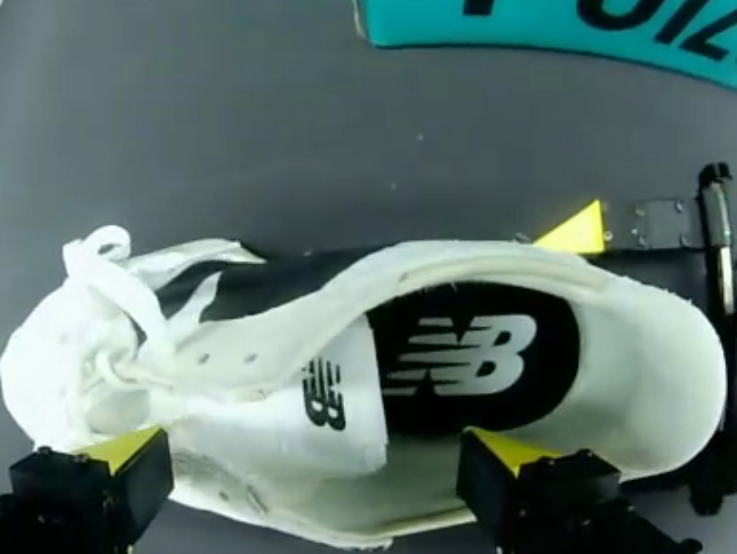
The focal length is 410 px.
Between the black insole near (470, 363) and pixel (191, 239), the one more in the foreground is the black insole near (470, 363).
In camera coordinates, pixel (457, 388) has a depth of 6 inches.
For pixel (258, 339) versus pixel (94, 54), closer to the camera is pixel (258, 339).
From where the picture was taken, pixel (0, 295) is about 8 inches away.
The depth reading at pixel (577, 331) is 5 inches.
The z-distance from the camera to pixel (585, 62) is 7 inches.
